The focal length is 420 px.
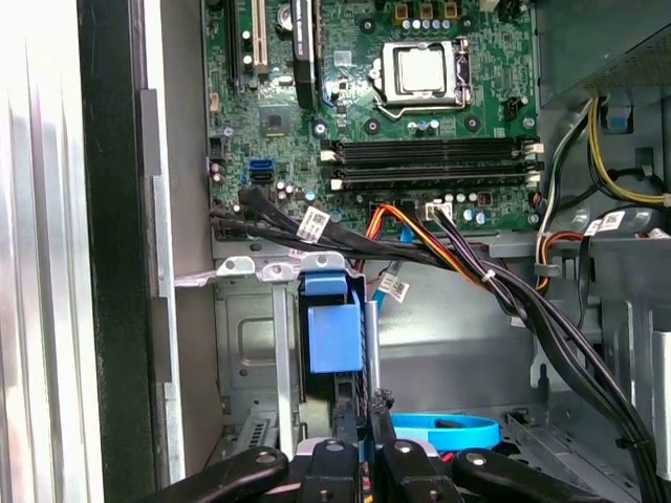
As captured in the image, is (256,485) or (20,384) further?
(20,384)

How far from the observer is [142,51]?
149 millimetres

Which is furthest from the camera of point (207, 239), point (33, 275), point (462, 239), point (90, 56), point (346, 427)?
point (33, 275)

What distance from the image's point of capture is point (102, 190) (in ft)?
0.472

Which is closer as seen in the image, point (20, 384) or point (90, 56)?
point (90, 56)

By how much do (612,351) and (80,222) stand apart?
0.410 m

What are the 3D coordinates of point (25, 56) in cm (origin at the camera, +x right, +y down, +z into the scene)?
(-23.5, -15.2, 31.1)

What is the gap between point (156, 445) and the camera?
14.8cm

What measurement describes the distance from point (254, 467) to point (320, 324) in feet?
0.233

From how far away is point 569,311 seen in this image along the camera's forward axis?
0.265 metres

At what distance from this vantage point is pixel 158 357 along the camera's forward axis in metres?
0.150

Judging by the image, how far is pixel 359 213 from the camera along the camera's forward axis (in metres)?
0.304

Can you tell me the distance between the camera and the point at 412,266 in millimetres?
325

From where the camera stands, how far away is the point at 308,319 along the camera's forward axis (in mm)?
167

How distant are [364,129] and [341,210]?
0.062 m

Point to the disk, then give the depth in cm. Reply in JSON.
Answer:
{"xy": [337, 336], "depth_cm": 16.6}

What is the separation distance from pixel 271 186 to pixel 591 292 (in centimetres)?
22.5

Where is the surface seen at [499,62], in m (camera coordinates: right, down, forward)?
(0.123, -0.146, 0.309)
